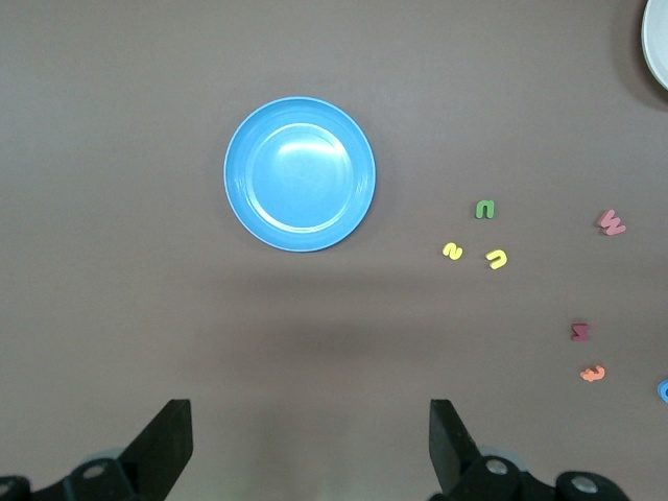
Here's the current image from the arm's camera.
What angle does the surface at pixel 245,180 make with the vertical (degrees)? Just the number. 66
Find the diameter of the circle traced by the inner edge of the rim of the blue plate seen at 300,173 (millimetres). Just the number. 185
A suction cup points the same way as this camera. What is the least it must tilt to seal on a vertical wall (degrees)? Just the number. 80
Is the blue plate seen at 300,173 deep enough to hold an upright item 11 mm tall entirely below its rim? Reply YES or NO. YES.
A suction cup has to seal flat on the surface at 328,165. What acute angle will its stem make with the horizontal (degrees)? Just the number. 88
